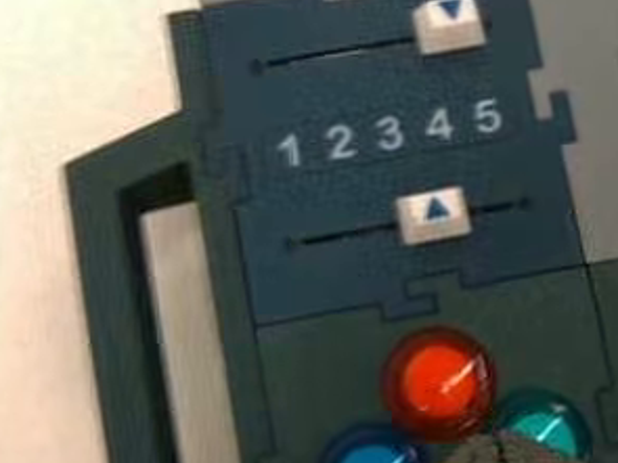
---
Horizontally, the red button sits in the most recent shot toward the right.
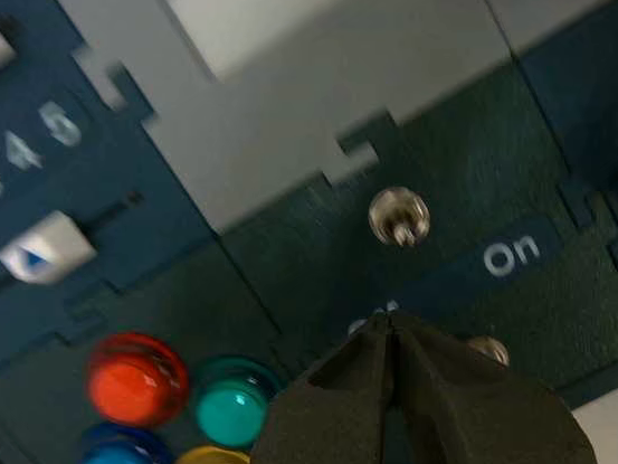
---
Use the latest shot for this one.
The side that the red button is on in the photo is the left.
